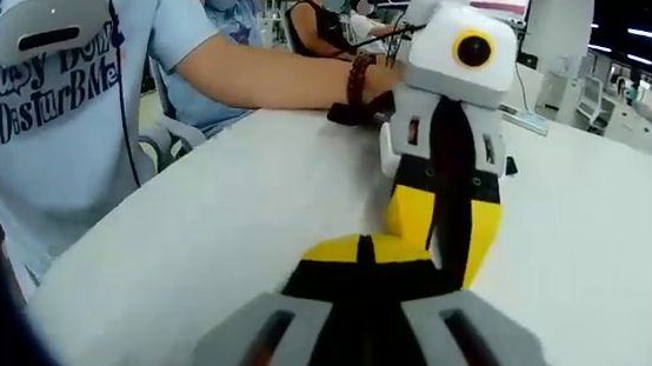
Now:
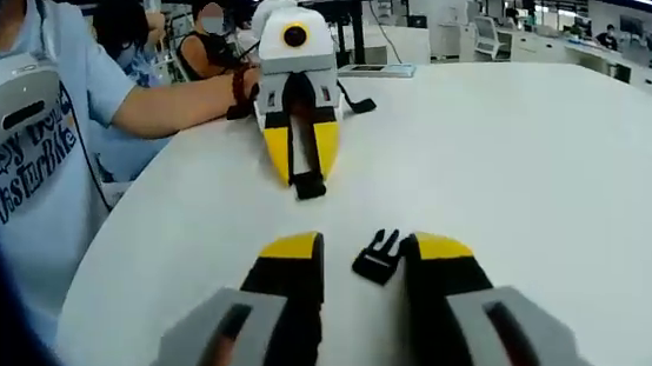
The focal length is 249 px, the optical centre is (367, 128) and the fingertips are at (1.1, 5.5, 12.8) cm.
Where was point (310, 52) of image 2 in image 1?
[482, 79]
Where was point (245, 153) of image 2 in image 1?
[343, 175]
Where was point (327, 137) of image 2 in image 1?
[485, 227]
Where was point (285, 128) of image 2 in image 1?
[431, 195]
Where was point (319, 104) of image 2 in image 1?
[479, 164]
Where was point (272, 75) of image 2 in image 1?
[418, 92]
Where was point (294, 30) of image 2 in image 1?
[476, 41]
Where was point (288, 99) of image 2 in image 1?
[435, 139]
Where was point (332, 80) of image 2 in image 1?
[496, 129]
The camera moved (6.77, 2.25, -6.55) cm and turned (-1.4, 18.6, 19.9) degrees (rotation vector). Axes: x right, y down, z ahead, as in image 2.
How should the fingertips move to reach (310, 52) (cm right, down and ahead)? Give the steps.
In image 1: (482, 79)
Lens distortion: too large to triangulate
Depth by eye: about 23.5 cm
Right of the camera: about -5.7 cm
Down from the camera: about -7.6 cm
Offset = (right, down, depth) - fingertips = (-5.7, -7.6, 23.5) - (1.1, 5.5, 12.8) = (-6.8, -13.1, 10.7) cm
Would the fingertips close on that exact spot? no
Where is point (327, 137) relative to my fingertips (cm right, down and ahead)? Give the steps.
In image 1: (485, 227)
Lens distortion: too large to triangulate
Depth by eye: about 20.2 cm
Right of the camera = (x - centre x) * depth / focal length = (327 - 367) * 20.2 / 249 = -3.2 cm
Down from the camera = (y - centre y) * depth / focal length = (137 - 128) * 20.2 / 249 = 0.7 cm
Offset = (right, down, depth) - fingertips = (-3.2, 0.7, 20.2) - (1.1, 5.5, 12.8) = (-4.3, -4.8, 7.4) cm
Would the fingertips close on that exact spot? no
